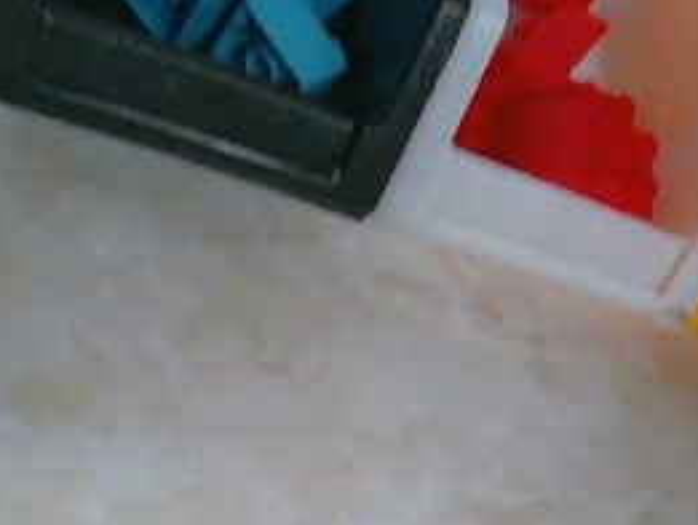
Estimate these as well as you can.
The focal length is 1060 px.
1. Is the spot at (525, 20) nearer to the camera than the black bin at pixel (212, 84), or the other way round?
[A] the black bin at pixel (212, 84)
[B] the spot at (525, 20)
[A] the black bin at pixel (212, 84)
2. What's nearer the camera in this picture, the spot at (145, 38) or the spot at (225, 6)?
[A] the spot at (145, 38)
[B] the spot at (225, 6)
[A] the spot at (145, 38)
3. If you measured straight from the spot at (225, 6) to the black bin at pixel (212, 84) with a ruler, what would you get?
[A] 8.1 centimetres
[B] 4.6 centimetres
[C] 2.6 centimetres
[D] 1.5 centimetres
[B] 4.6 centimetres
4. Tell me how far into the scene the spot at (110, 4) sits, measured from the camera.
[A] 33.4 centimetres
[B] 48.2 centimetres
[A] 33.4 centimetres
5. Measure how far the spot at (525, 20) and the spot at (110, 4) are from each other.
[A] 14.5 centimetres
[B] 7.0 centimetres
[A] 14.5 centimetres
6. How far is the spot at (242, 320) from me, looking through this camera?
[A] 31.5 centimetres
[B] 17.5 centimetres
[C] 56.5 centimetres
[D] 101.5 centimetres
[A] 31.5 centimetres
